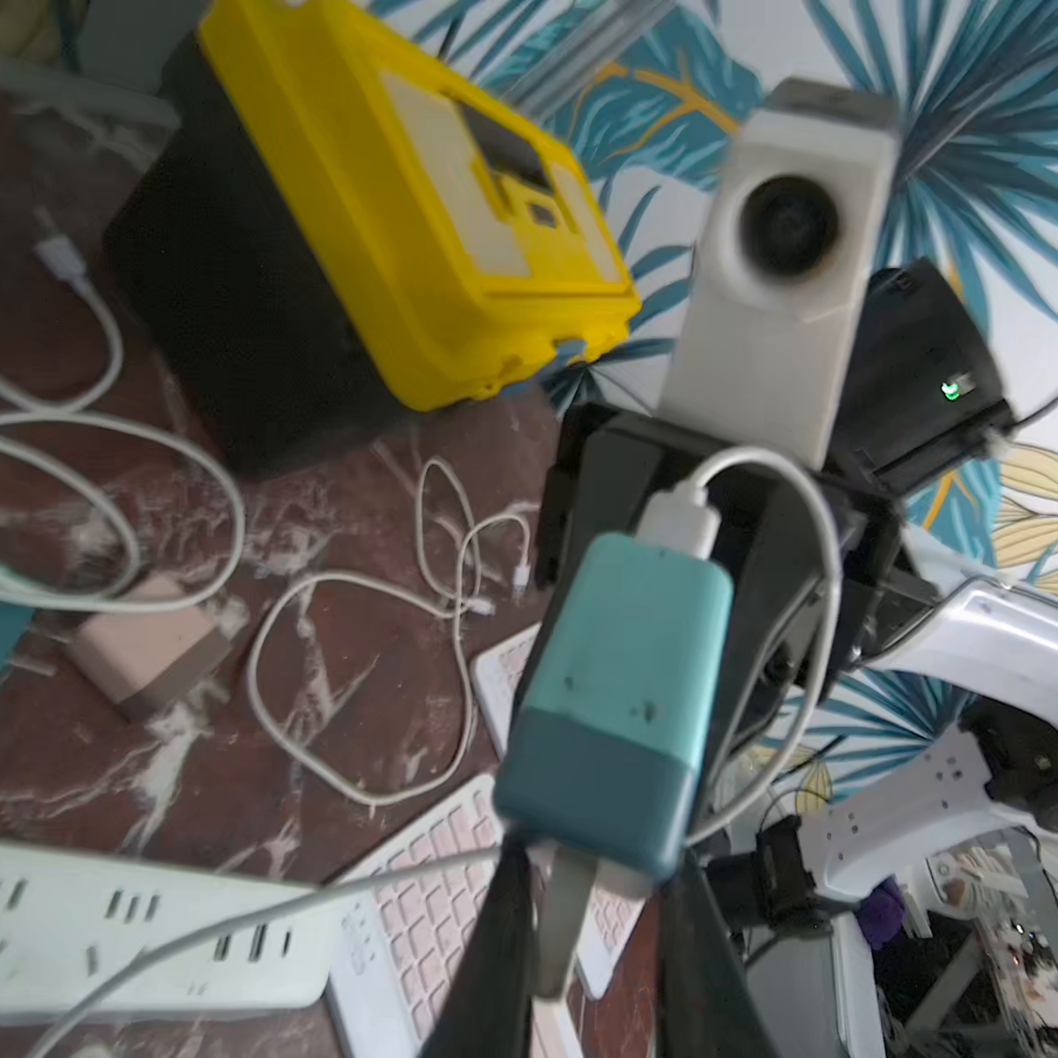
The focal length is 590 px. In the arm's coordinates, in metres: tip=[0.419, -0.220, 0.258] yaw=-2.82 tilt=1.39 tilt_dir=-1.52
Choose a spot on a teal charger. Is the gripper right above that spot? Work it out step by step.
Teal charger: at (598, 777)
Where the gripper would land: (11, 1001)
Gap right in the image ≈ -0.020 m (measured parallel to the ground, though from here the point appears right of the landing spot)
Gap up in the image ≈ 0.003 m
Image right, in the arm's axes = (cos(yaw), sin(yaw)) = (cos(-2.82), sin(-2.82)) = (-0.949, -0.316)
Image up, in the arm's axes = (-sin(yaw), cos(yaw)) = (0.316, -0.949)
Move = gap right × image right + gap up × image up = -0.020 × (-0.949, -0.316) + 0.003 × (0.316, -0.949) = (0.020, 0.003) m
New position = tip + move = (0.419, -0.220) + (0.020, 0.003) = (0.439, -0.217) m
Length of the move = √(0.020² + 0.003²) = 0.02022 m
Lined up (within 0.02 m)? 0.02022 ≥ 0.02, so no
